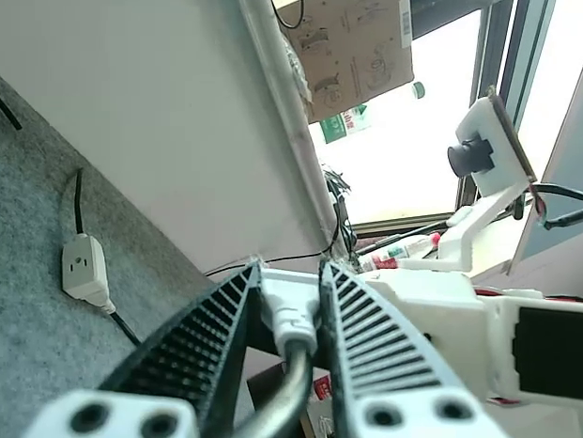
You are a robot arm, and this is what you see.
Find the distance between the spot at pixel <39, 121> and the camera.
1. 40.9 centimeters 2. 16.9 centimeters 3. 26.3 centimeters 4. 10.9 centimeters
1. 40.9 centimeters
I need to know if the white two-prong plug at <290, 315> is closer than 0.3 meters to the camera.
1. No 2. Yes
2. Yes
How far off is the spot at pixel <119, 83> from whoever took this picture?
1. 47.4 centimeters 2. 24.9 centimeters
1. 47.4 centimeters
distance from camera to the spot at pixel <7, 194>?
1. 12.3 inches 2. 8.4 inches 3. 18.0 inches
1. 12.3 inches
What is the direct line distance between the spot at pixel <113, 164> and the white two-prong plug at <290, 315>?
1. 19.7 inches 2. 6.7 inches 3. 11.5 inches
1. 19.7 inches
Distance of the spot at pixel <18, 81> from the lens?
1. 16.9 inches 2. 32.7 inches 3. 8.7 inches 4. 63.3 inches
1. 16.9 inches
